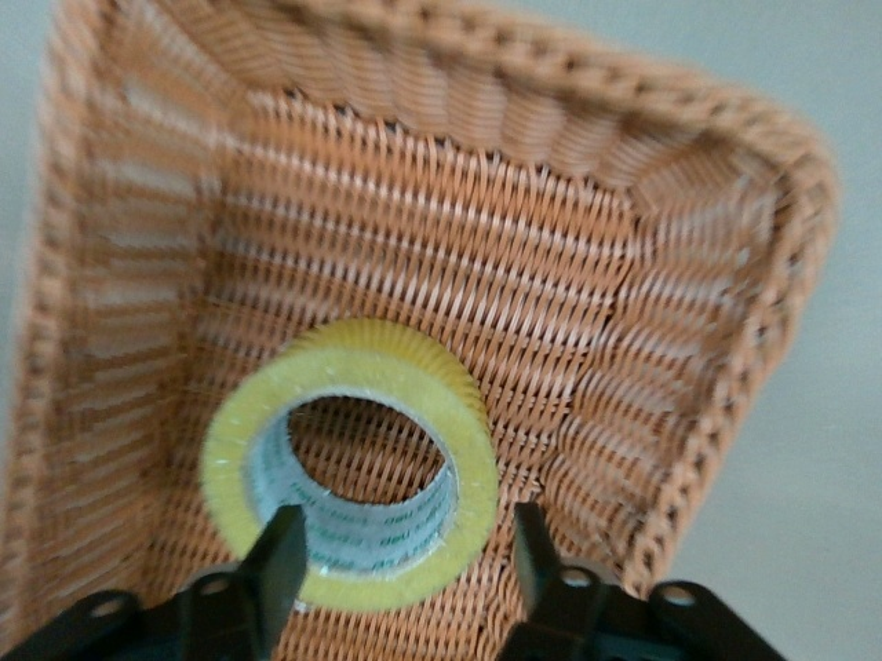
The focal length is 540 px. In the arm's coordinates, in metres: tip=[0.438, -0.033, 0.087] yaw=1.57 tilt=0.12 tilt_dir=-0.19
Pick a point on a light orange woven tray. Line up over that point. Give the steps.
Light orange woven tray: pixel (598, 219)
Going straight down, the gripper lands at: (422, 426)
Offset right in the image: about 0.074 m
Offset up in the image: about 0.090 m
Image right, in the arm's axes = (cos(yaw), sin(yaw)) = (cos(1.57), sin(1.57)) = (0.001, 1.000)
Image up, in the arm's axes = (-sin(yaw), cos(yaw)) = (-1.000, 0.001)
Move = offset right * image right + offset up * image up = 0.074 * (0.001, 1.000) + 0.090 * (-1.000, 0.001) = (-0.090, 0.074) m
Goal = tip + move = (0.438, -0.033) + (-0.090, 0.074) = (0.348, 0.041) m
Length of the move = sqrt((-0.090)^2 + 0.074^2) = 0.117 m
Lined up before the move (within 0.02 m)? 0.117 >= 0.02, so no
